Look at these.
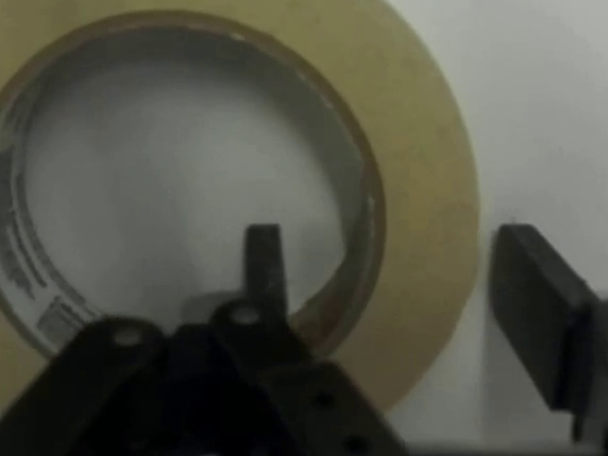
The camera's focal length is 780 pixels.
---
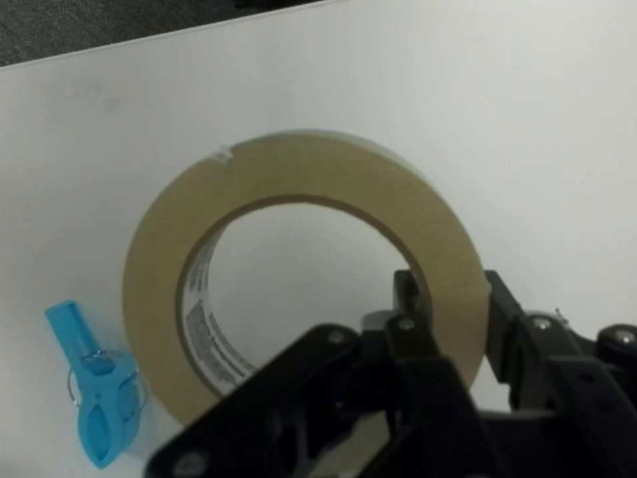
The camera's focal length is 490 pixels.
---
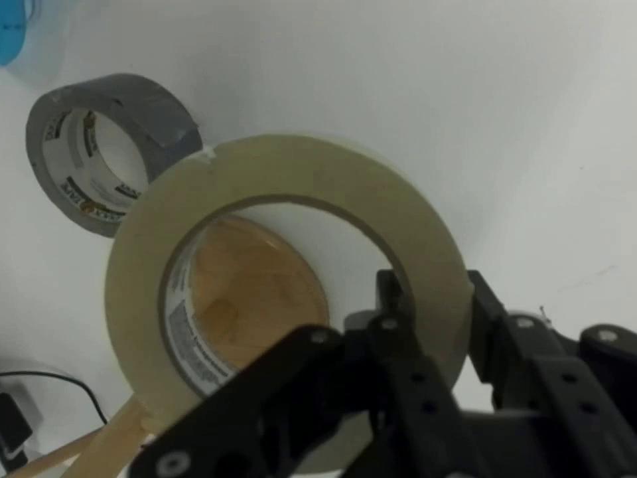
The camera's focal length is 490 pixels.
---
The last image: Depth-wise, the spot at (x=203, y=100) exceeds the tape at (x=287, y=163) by 182 millimetres.
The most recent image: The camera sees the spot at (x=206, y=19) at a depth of 290 millimetres.
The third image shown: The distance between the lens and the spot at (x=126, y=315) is 148 millimetres.
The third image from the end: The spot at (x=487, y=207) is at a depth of 163 millimetres.
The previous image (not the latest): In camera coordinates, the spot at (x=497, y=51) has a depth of 258 millimetres.
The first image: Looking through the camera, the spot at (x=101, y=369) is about 109 millimetres away.
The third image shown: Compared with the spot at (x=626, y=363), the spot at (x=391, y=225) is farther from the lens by 27 millimetres.
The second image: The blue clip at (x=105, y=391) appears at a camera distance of 341 millimetres.
